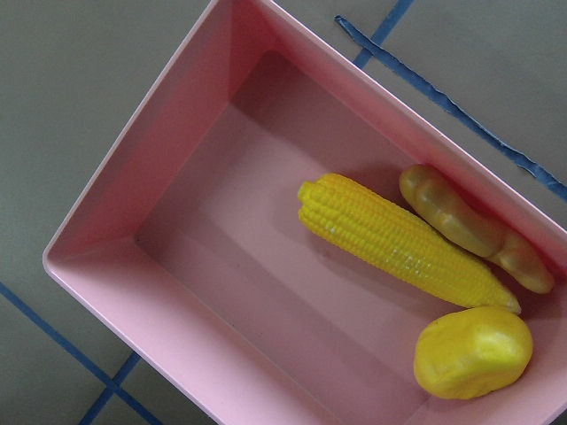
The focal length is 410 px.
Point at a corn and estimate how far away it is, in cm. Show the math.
Location: (341, 212)
Endpoints: (300, 189), (519, 308)
Size in the image = sqrt((519 - 300)**2 + (308 - 189)**2) = 249 px
Actual size ~ 18.8 cm
Depth = focal length * actual size / size in the image = 410 * 18.8 / 249 = 31.0 cm
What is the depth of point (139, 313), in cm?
31.8
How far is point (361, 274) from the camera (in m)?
0.358
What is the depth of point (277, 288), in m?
0.373
